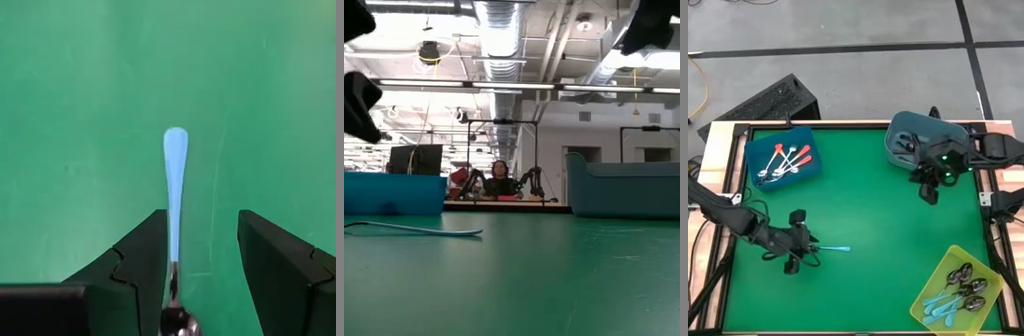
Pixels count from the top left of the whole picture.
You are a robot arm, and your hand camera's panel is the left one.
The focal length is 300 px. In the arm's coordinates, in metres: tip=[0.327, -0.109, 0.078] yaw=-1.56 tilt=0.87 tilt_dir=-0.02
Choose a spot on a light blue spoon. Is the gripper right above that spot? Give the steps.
Light blue spoon: pixel (175, 177)
Spot straight below the gripper: (187, 270)
Offset right in the image ≈ -0.007 m
Offset up in the image ≈ 0.061 m
Image right, in the arm's axes = (cos(yaw), sin(yaw)) = (cos(-1.56), sin(-1.56)) = (0.011, -1.000)
Image up, in the arm's axes = (-sin(yaw), cos(yaw)) = (1.000, 0.011)
Move = offset right · image right + offset up · image up = -0.007 · (0.011, -1.000) + 0.061 · (1.000, 0.011) = (0.061, 0.008) m
Target = tip + move = (0.327, -0.109) + (0.061, 0.008) = (0.388, -0.101) m
Length of the move = √(0.061² + 0.008²) = 0.062 m
Lined up (within 0.02 m)? 0.062 ≥ 0.02, so no
